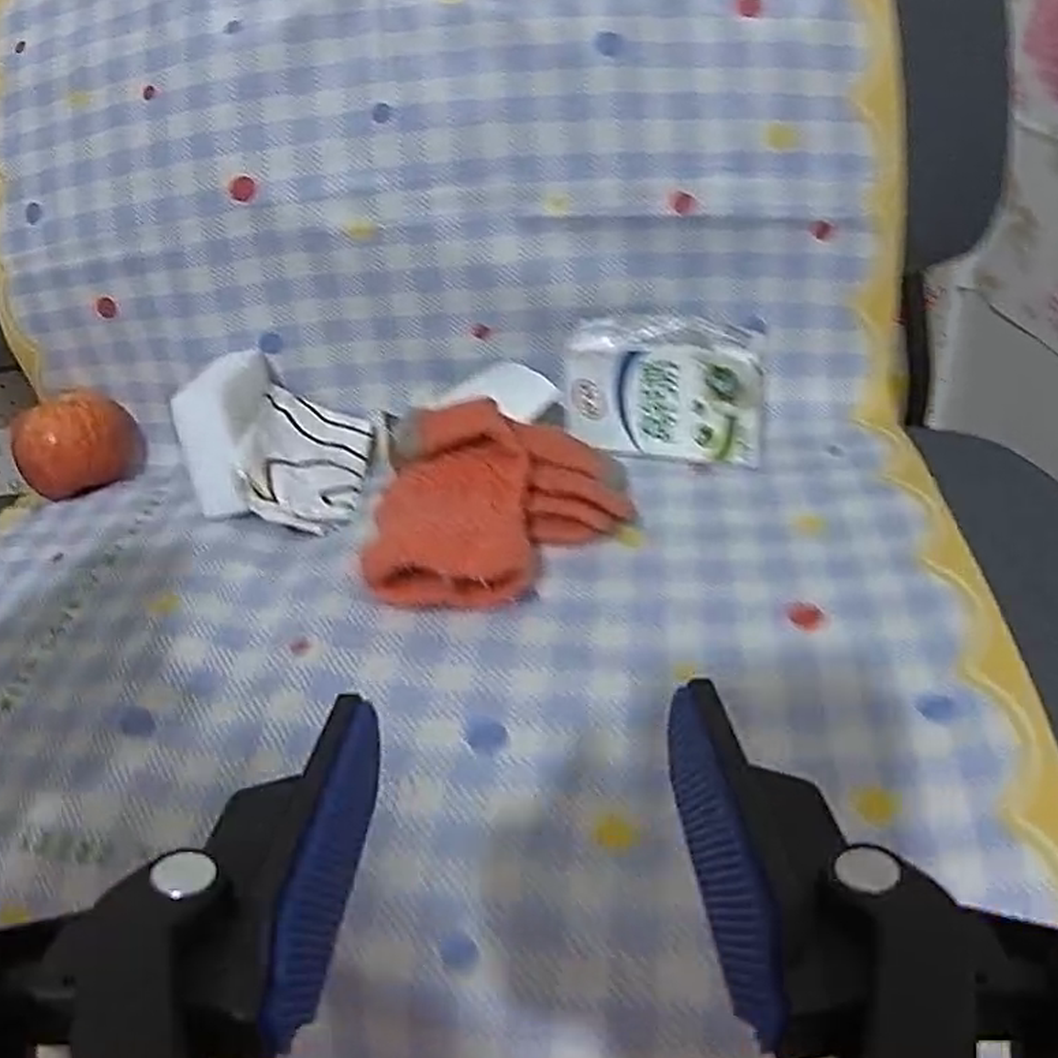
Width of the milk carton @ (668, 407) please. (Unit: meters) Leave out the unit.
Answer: 0.109
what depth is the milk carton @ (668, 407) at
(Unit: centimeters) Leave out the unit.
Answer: 45.4
